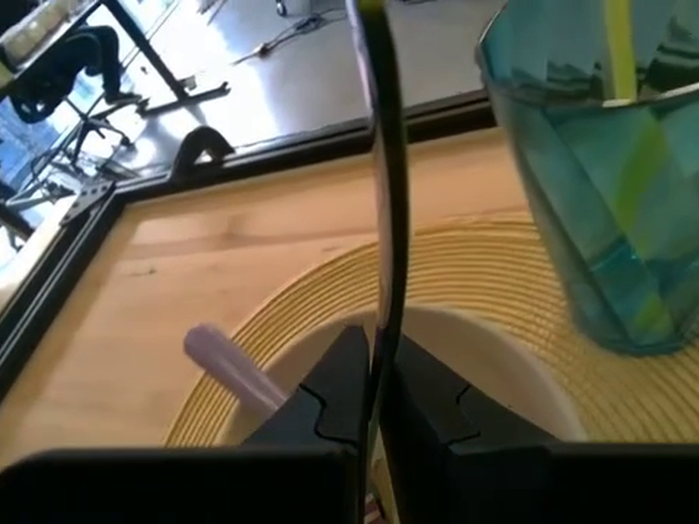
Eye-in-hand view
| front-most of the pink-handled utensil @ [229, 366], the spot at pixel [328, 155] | The pink-handled utensil @ [229, 366] |
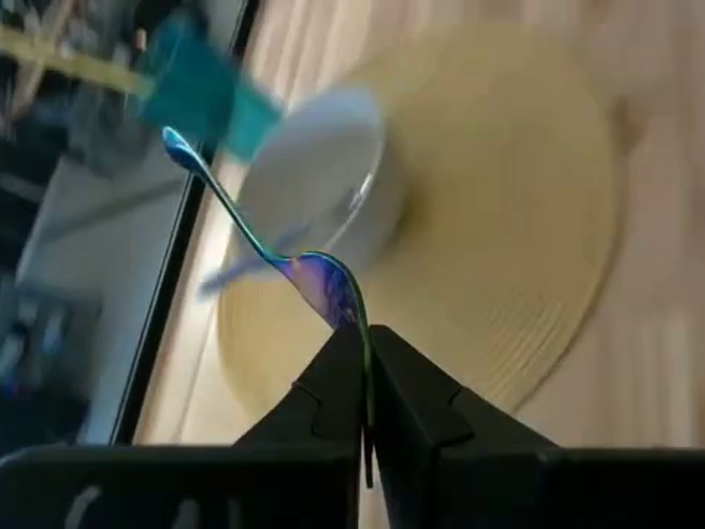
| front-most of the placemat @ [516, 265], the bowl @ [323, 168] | The placemat |
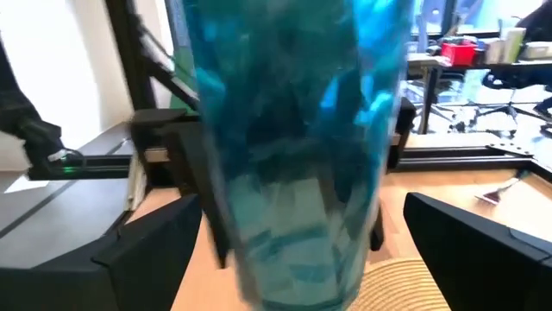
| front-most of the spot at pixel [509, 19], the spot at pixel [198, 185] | The spot at pixel [198, 185] |
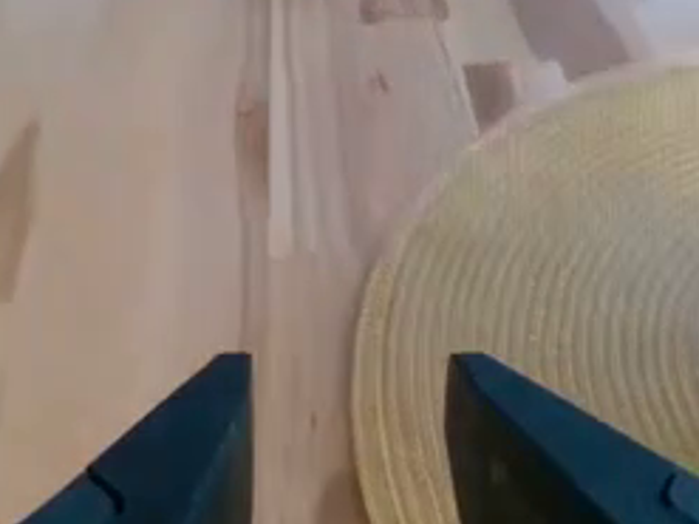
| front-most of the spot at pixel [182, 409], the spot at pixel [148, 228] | The spot at pixel [182, 409] |
